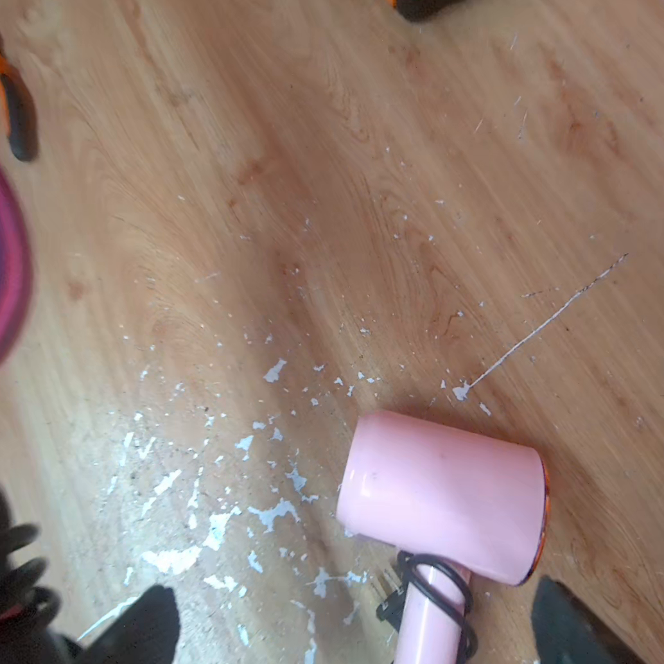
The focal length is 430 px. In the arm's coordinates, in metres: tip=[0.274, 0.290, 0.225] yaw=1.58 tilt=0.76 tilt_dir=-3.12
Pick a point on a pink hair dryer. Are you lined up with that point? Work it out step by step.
Pink hair dryer: at (444, 492)
Going straight down, the gripper lands at: (359, 536)
Gap right in the image: about 0.046 m
Gap up in the image: about 0.027 m
Image right, in the arm's axes = (cos(yaw), sin(yaw)) = (cos(1.58), sin(1.58)) = (-0.009, 1.000)
Image up, in the arm's axes = (-sin(yaw), cos(yaw)) = (-1.000, -0.009)
Move = gap right * image right + gap up * image up = 0.046 * (-0.009, 1.000) + 0.027 * (-1.000, -0.009) = (-0.027, 0.046) m
Goal = tip + move = (0.274, 0.290) + (-0.027, 0.046) = (0.247, 0.336) m
Length of the move = sqrt((-0.027)^2 + 0.046^2) = 0.053 m
Lined up (within 0.02 m)? 0.053 >= 0.02, so no
